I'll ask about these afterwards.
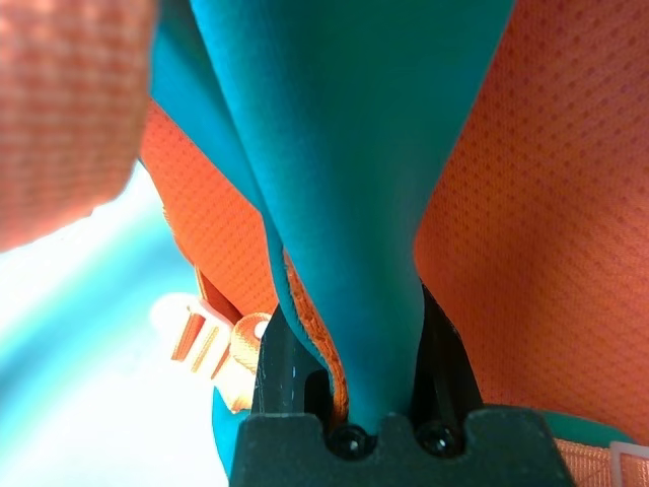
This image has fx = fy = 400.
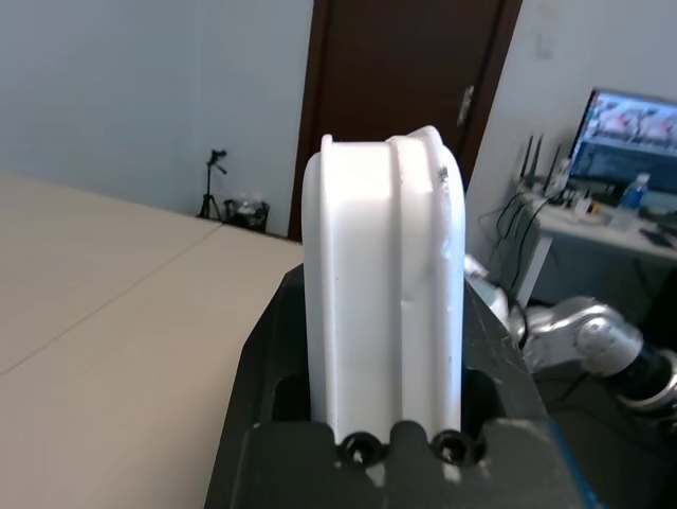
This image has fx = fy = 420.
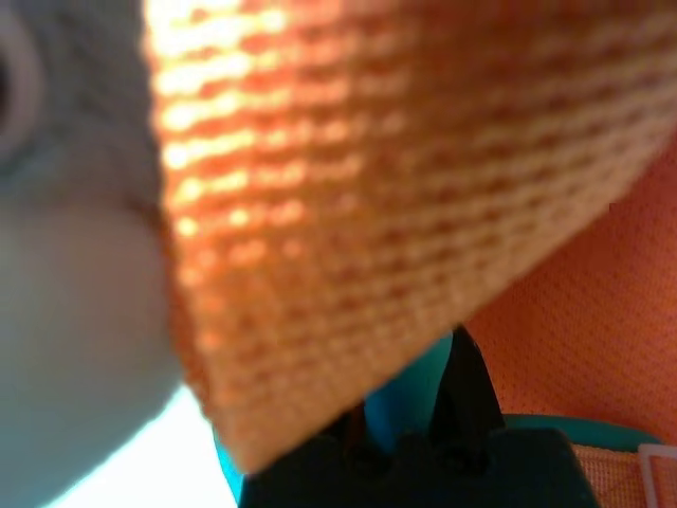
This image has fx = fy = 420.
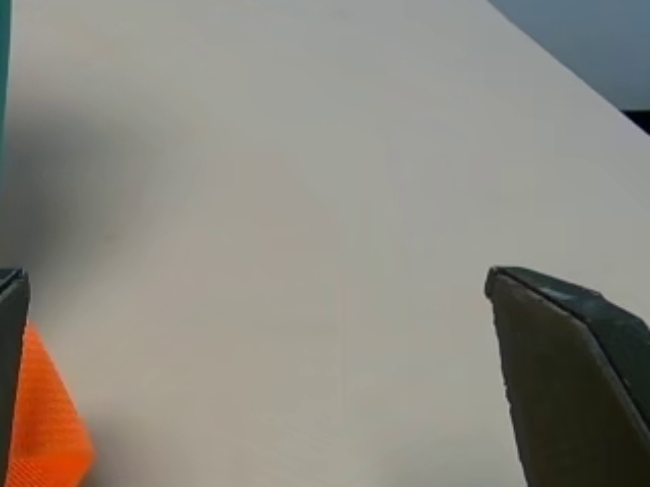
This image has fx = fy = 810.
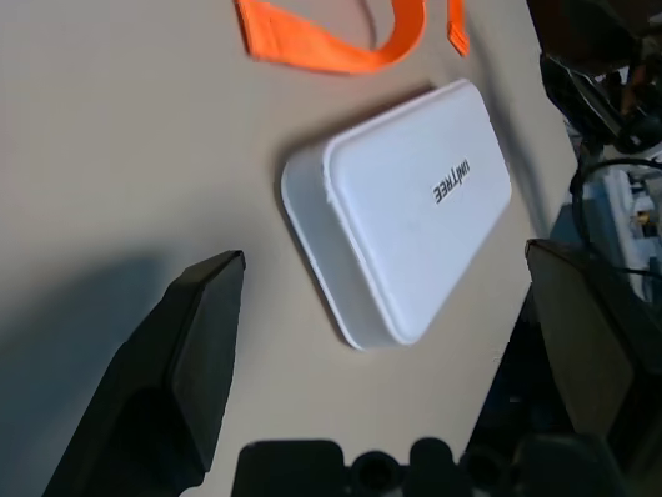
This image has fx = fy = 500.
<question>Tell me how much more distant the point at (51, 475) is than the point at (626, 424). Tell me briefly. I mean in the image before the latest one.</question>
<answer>The point at (51, 475) sits 2.4 in further back.</answer>
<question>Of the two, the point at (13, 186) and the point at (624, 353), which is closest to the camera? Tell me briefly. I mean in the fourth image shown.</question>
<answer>The point at (624, 353) is closer to the camera.</answer>
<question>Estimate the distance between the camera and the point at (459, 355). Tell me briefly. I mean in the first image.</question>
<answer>The camera is 3.2 in from the point at (459, 355).</answer>
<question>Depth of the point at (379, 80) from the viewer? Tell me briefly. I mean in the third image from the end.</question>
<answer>The camera is 1.7 in from the point at (379, 80).</answer>
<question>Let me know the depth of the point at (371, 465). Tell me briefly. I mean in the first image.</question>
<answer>I'd say 2.4 in.</answer>
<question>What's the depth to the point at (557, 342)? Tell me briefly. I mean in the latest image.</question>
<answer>The camera is 4.0 in from the point at (557, 342).</answer>
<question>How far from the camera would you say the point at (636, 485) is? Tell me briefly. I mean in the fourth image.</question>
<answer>3.6 in or so.</answer>
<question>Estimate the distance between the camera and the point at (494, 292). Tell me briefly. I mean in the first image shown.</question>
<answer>Its depth is about 4.7 in.</answer>
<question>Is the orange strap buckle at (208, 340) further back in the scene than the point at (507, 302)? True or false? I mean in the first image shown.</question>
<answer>true</answer>
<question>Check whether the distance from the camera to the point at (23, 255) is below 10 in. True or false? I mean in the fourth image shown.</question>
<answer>true</answer>
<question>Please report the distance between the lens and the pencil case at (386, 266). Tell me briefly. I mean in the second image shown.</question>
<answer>I'd say 3.0 in.</answer>
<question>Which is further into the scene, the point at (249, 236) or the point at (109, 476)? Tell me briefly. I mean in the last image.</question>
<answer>The point at (249, 236) sits farther back.</answer>
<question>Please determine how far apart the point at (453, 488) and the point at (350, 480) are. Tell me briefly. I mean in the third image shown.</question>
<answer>About 0.6 in, straight-line.</answer>
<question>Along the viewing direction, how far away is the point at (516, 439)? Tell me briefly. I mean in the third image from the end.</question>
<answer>I'd estimate 2.6 in.</answer>
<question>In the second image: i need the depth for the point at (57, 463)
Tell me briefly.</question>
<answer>Close to 13.9 in.</answer>
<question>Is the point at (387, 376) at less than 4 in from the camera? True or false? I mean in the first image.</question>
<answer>true</answer>
